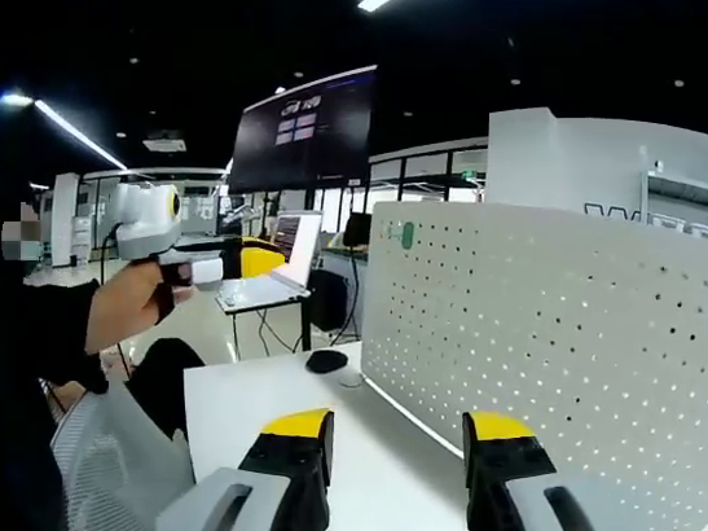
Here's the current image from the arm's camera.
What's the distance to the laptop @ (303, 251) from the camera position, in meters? Approximately 0.825 m.
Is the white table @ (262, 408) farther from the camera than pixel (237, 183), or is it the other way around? Farther: pixel (237, 183)
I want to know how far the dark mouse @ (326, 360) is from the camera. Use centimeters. The camera is 61.1 cm from the dark mouse @ (326, 360).
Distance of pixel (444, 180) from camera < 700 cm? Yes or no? yes
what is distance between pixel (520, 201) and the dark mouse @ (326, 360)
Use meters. Just about 2.673 m.
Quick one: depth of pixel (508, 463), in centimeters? Pixel (508, 463) sits about 5.6 cm away.
